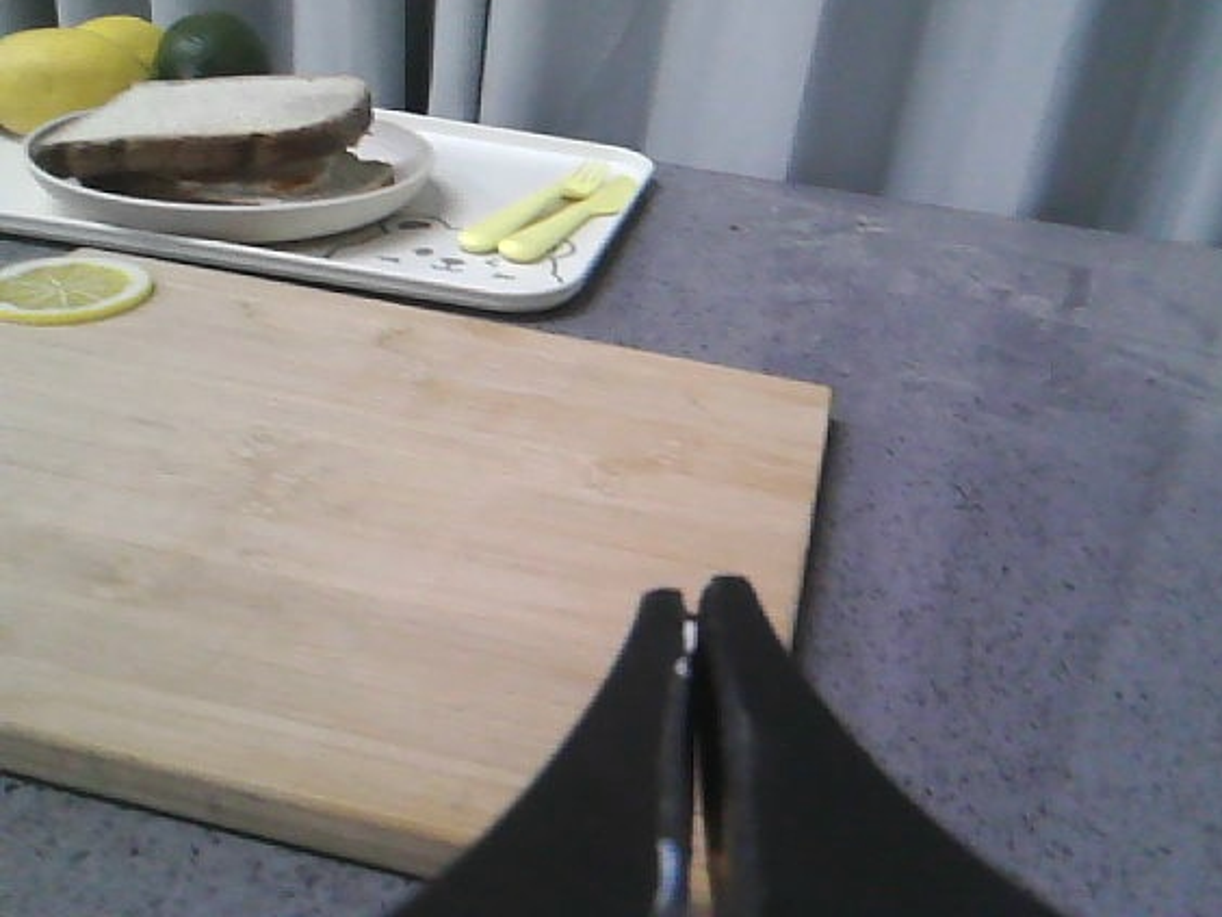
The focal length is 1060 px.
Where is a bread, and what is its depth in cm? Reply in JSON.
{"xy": [243, 126], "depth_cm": 51.8}
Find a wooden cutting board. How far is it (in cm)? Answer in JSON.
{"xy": [334, 547], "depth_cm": 30.0}
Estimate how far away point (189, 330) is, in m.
0.41
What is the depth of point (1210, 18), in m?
0.68
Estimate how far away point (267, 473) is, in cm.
32.9
